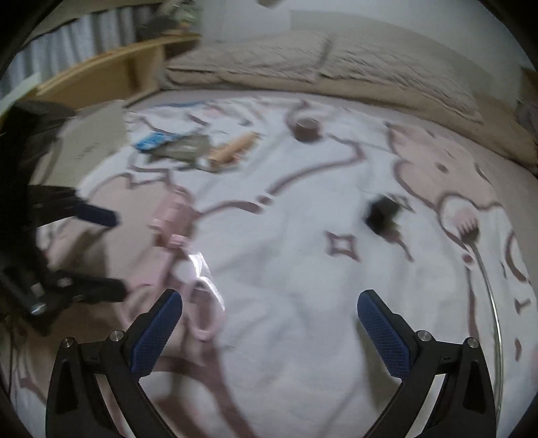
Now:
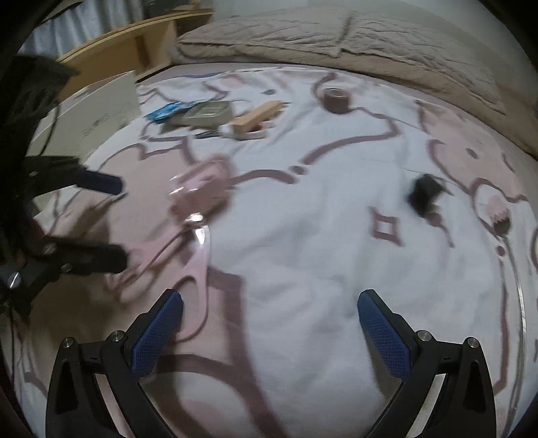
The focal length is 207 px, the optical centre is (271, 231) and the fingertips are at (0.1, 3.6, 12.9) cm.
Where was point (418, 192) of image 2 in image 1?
[374, 214]
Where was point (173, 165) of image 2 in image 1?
[157, 196]
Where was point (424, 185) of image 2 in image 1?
[381, 207]
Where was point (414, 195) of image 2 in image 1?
[370, 216]
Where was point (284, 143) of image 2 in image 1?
[255, 173]
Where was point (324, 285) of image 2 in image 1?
[284, 300]
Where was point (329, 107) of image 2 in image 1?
[299, 137]
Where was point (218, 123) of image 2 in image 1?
[197, 156]
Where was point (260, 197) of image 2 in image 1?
[229, 227]
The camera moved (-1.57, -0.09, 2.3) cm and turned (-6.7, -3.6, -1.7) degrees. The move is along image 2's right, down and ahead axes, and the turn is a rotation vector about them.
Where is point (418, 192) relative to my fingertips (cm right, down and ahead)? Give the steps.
Match in image 1: (374, 214)
Lens distortion: too large to triangulate
Depth: about 13.2 cm
Right of the camera: about 11.6 cm
Down from the camera: about -3.1 cm
Offset = (right, down, depth) - fingertips = (11.6, -3.1, 13.2) - (0.1, 3.6, 12.9) = (11.5, -6.7, 0.3) cm
Is that point where the fingertips would close? no
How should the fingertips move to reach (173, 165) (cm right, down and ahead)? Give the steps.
Match in image 1: (157, 196)
Lens distortion: too large to triangulate
Depth: about 19.7 cm
Right of the camera: about -10.6 cm
Down from the camera: about -7.1 cm
Offset = (right, down, depth) - fingertips = (-10.6, -7.1, 19.7) - (0.1, 3.6, 12.9) = (-10.7, -10.7, 6.8) cm
Is that point where the fingertips would close? no
